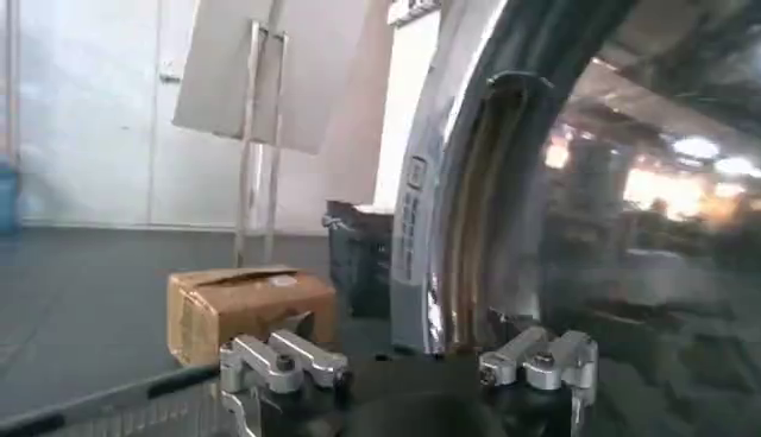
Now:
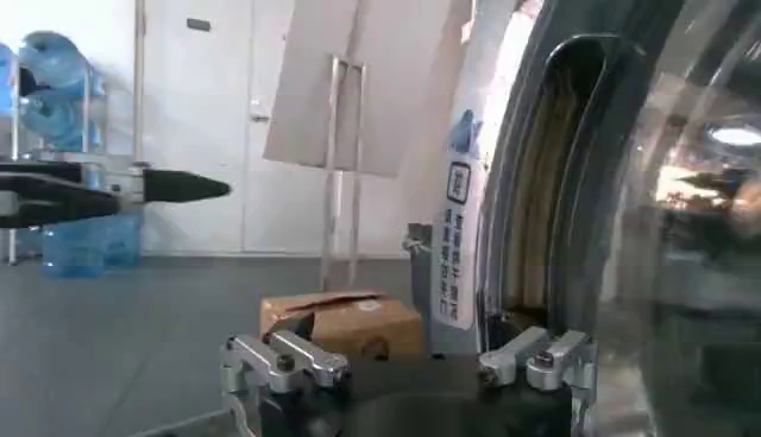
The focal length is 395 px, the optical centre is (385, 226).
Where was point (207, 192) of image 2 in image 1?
moved
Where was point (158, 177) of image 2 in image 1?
moved
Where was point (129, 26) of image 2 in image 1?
out of view
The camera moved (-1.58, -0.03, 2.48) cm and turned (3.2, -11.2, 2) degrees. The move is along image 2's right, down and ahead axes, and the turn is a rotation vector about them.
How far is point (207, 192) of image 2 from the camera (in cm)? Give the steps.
Same point in image 1: it moved, so can't triangulate
Depth by eye ≈ 28.3 cm
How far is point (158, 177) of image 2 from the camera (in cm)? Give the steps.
Same point in image 1: it moved, so can't triangulate
Depth by eye ≈ 26.6 cm
